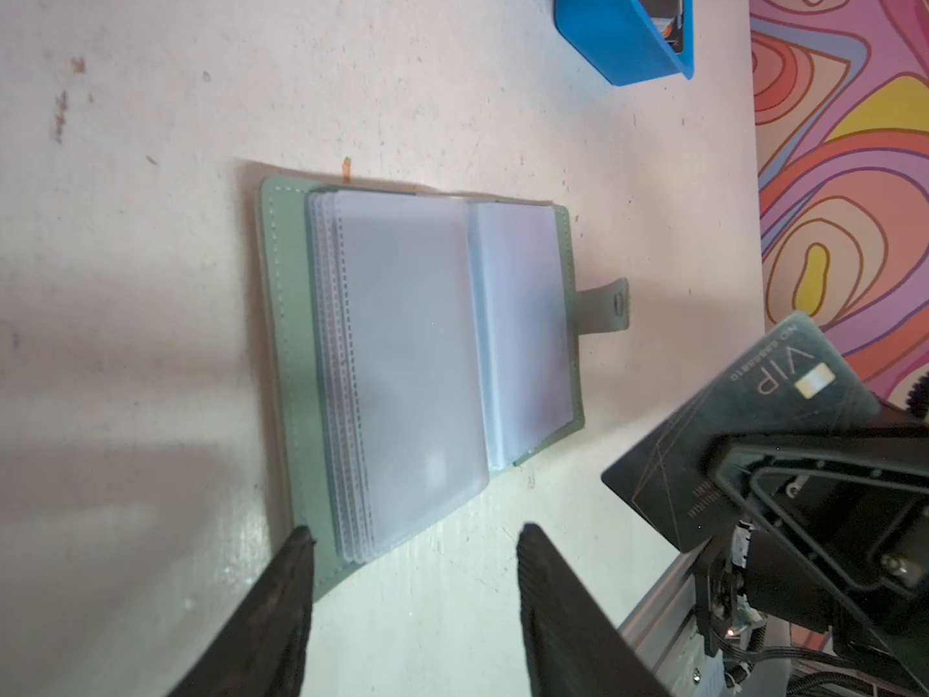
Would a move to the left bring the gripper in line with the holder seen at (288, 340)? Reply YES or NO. YES
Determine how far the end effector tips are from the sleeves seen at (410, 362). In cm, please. 5.3 cm
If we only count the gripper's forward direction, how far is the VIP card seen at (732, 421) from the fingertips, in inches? 2.3 in
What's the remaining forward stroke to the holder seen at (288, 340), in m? 0.036 m
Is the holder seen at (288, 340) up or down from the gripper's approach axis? up
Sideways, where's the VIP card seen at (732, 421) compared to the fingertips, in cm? 11.5 cm to the right
